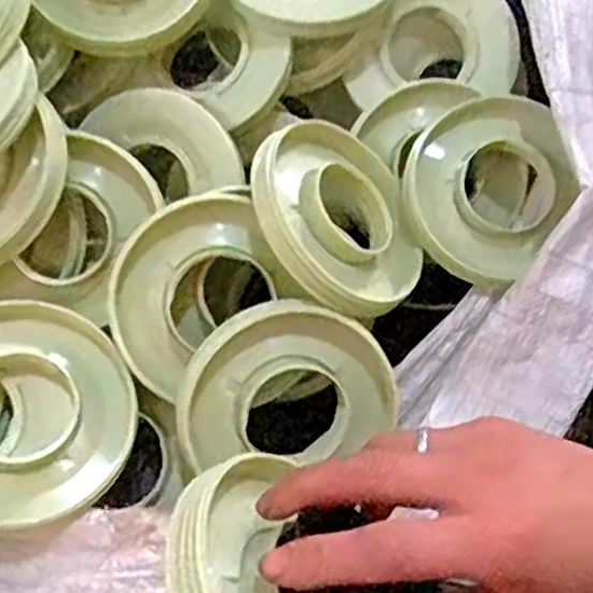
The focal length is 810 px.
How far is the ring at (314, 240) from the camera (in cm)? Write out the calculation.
Opposite edges: (299, 121), (367, 319)
True size: about 13.6 cm
Size in the image = sqrt((367 - 299)^2 + (319 - 121)^2) = 209 px
Distance from the camera = focal length * true size / size in the image = 810 * 13.6 / 209 = 52.7 cm
